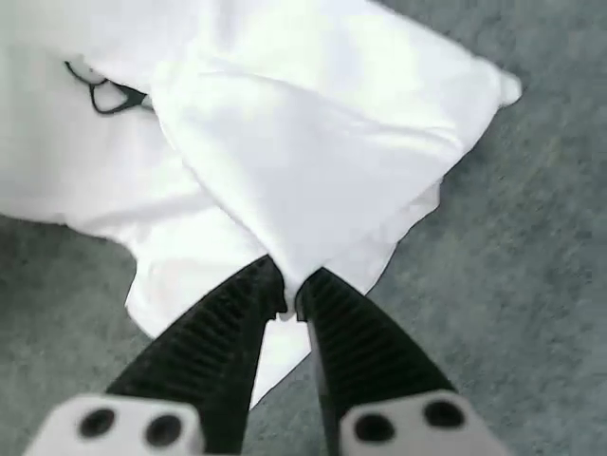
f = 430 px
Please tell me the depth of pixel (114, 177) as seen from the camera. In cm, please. about 24 cm
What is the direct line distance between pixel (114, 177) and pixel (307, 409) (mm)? about 192 mm
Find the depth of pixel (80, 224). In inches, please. about 10 in
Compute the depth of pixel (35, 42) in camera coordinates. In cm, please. about 23 cm
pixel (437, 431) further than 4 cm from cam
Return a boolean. true
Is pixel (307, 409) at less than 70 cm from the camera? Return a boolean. true
